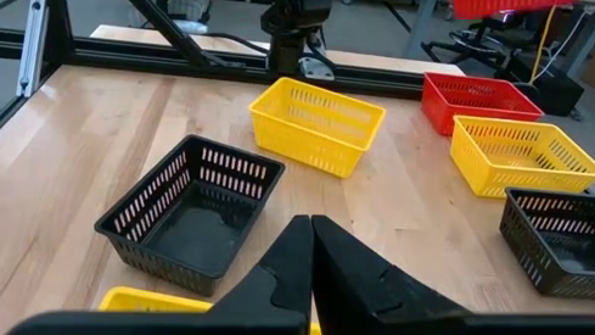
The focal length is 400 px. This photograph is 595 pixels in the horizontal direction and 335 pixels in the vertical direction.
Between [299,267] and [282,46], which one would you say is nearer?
[299,267]

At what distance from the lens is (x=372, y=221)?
43.0 cm

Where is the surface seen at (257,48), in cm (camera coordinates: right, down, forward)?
(-7.5, -22.0, 72.1)

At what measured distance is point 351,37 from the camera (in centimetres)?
337.7

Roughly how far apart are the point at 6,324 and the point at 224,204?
0.21m

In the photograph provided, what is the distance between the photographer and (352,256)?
0.260ft

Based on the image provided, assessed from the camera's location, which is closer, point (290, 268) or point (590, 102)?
point (290, 268)

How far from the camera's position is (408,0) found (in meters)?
4.56

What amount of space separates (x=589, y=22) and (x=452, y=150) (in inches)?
116.07

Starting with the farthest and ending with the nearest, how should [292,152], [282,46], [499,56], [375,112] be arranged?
[499,56] → [282,46] → [375,112] → [292,152]

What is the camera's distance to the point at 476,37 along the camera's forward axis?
3384 millimetres

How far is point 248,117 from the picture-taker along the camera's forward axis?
0.56 m

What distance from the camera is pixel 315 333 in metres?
0.25

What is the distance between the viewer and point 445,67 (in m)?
0.84

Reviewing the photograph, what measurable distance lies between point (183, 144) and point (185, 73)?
267mm

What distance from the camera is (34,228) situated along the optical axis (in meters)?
0.34

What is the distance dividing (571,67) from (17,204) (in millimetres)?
3423

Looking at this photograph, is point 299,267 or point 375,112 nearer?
point 299,267

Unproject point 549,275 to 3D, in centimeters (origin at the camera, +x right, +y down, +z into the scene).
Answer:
(22.4, 9.7, 36.6)

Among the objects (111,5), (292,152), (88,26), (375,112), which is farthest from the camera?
(111,5)

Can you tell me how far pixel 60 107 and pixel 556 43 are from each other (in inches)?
137.61

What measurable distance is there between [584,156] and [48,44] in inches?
29.43

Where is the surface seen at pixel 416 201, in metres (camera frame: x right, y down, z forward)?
(0.138, 0.040, 0.469)
